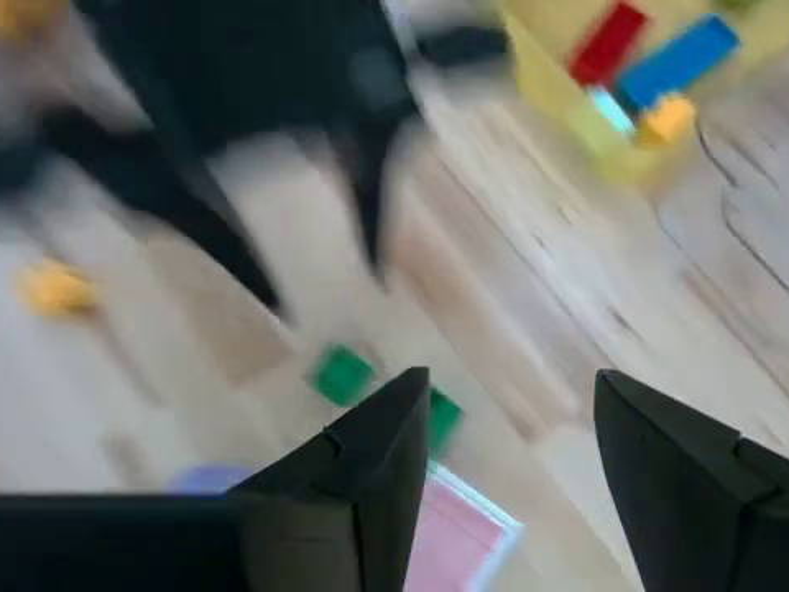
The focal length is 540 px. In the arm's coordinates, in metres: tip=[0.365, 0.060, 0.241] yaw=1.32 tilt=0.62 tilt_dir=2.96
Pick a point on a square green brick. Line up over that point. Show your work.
Square green brick: pixel (344, 372)
Where the gripper would land: (499, 421)
Offset right in the picture ≈ -0.098 m
Offset up in the picture ≈ 0.030 m
Picture right, in the arm's axes = (cos(yaw), sin(yaw)) = (cos(1.32), sin(1.32)) = (0.248, 0.969)
Picture up, in the arm's axes = (-sin(yaw), cos(yaw)) = (-0.969, 0.248)
Move = offset right · picture right + offset up · picture up = -0.098 · (0.248, 0.969) + 0.030 · (-0.969, 0.248) = (-0.053, -0.088) m
New position = tip + move = (0.365, 0.060) + (-0.053, -0.088) = (0.312, -0.028) m
Distance to move = √((-0.053)² + (-0.088)²) = 0.103 m
Lined up already (within 0.02 m)? 0.103 ≥ 0.02, so no
